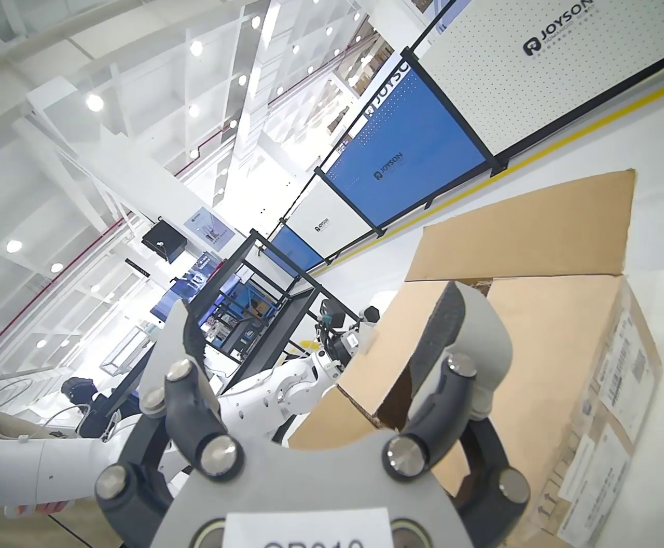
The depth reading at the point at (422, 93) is 184 centimeters.
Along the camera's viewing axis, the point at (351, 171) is 272 centimeters out.
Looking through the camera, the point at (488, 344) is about 7 centimeters away.
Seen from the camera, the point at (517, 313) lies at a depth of 25 centimeters.
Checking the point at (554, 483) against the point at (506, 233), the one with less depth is the point at (554, 483).
